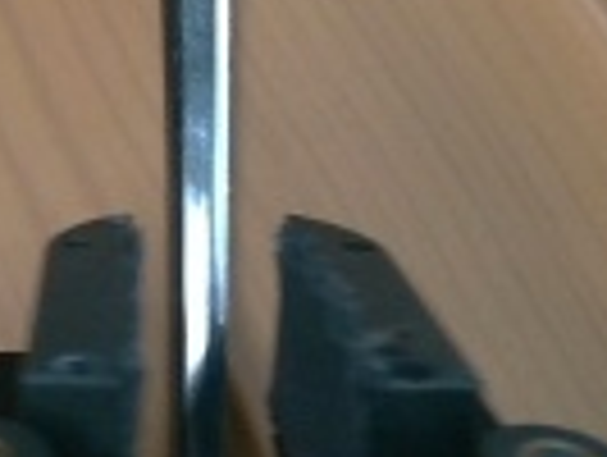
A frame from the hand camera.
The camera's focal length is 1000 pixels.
Tell me the distance between the camera and the surface at column 25, row 313. Give it in cm. -> ~12.3 cm
Next, the distance between the surface at column 271, row 409 and the surface at column 435, row 262. Give it in cm. -> ~4.3 cm
How far does the surface at column 435, row 262 lie from the point of view of this shot? Give it in cm. -> ~13.4 cm
